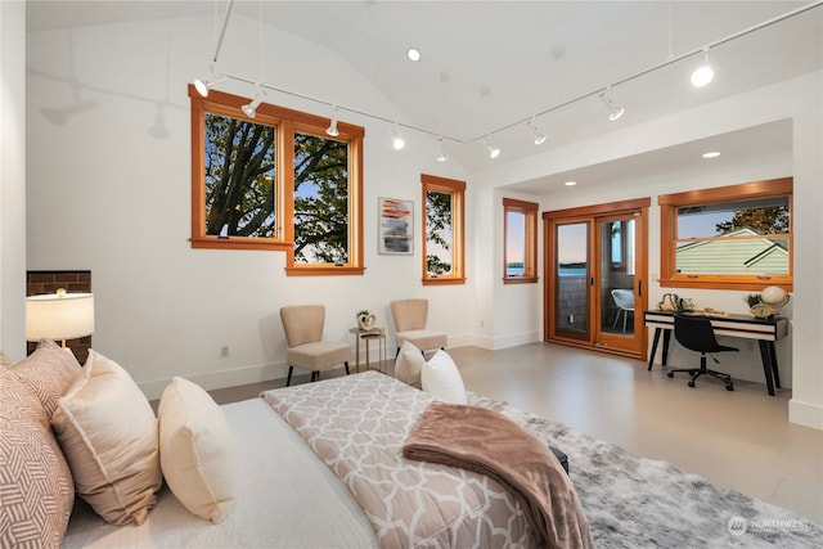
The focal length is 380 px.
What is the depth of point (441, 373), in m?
2.453
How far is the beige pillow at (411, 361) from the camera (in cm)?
258.2
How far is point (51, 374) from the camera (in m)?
1.321
